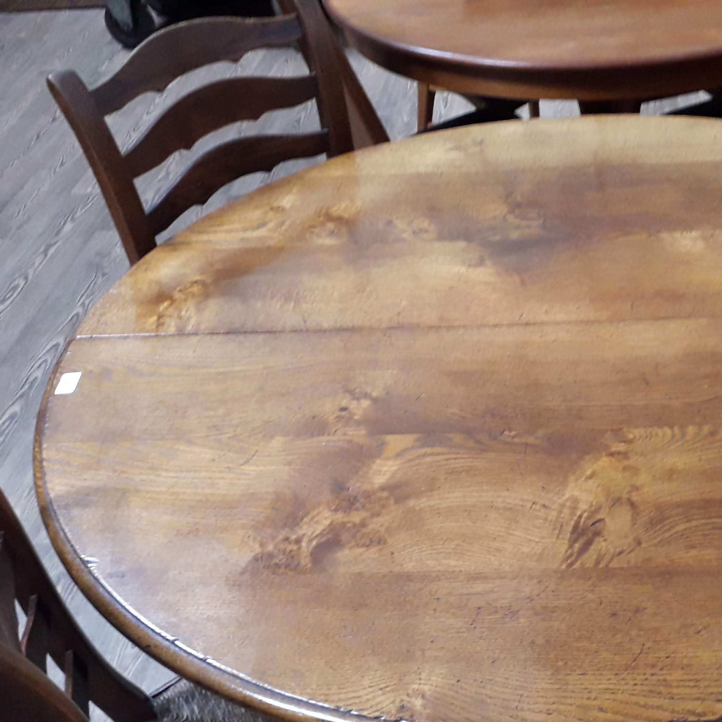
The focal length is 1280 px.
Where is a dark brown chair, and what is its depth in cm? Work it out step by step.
Pixel: (203, 115)
Edges: (92, 165), (340, 53)
Apparent size = √((340 − 92)² + (165 − 53)²) = 272 px
True size ≈ 40.0 cm
Distance = focal length × true size ÷ apparent size = 1280 × 40.0 ÷ 272 = 188.2 cm
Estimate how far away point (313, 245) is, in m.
1.670
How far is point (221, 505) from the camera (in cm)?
131.4
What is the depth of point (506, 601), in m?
1.210
